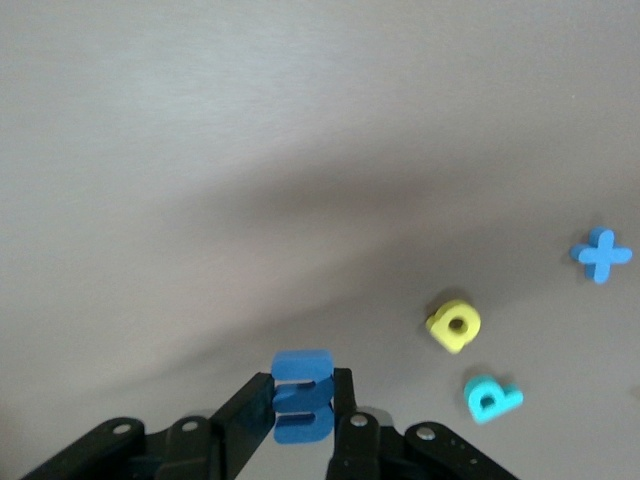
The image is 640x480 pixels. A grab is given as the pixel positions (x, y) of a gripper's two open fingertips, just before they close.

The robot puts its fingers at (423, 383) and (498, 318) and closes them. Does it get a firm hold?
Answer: No

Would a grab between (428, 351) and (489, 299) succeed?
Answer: Yes

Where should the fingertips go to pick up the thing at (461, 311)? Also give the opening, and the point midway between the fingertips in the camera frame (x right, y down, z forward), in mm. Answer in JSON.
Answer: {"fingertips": [[427, 295], [479, 346]], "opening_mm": 46, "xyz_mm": [73, 43, 216]}

